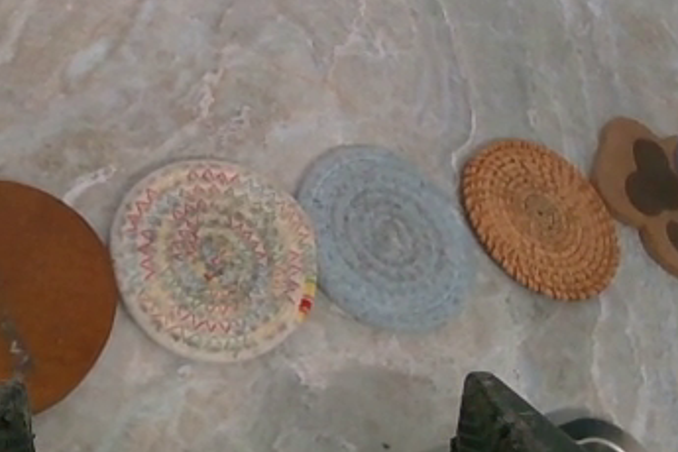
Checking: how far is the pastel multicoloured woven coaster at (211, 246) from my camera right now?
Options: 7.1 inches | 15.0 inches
15.0 inches

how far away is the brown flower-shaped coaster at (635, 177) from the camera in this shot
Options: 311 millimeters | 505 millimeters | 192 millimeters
505 millimeters

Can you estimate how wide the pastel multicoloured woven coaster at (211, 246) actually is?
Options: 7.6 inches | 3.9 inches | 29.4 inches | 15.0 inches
3.9 inches

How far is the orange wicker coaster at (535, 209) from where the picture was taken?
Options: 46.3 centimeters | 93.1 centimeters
46.3 centimeters

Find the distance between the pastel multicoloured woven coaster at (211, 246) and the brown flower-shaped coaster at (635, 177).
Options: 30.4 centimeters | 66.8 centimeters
30.4 centimeters

